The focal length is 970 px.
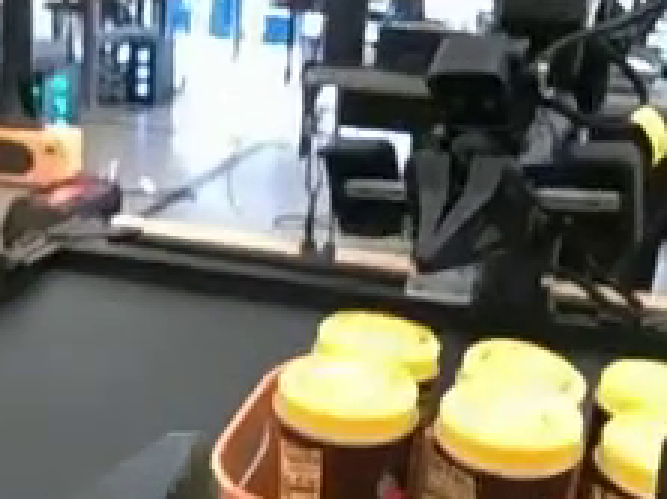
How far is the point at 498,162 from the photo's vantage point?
544 millimetres

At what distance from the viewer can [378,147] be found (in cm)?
59.0

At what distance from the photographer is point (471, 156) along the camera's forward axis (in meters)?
0.57

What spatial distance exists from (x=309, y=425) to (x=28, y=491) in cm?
19.5

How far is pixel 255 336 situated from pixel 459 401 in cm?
36.0

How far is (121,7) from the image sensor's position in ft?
17.55

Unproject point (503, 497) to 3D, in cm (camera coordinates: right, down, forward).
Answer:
(5.6, 8.1, 31.0)

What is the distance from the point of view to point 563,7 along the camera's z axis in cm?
57.4

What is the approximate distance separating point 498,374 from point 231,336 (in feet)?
1.10

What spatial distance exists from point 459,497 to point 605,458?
0.05 meters

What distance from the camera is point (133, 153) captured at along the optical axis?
181.35 inches

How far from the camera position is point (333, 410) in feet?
1.04

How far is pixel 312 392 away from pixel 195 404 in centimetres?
24.6

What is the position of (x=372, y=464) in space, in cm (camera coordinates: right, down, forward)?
(1.3, 7.3, 32.4)

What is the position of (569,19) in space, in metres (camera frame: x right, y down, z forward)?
(0.138, -0.134, 0.577)

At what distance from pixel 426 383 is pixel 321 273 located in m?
0.42

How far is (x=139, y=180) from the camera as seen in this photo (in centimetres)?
420.0

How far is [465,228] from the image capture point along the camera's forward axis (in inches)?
20.97
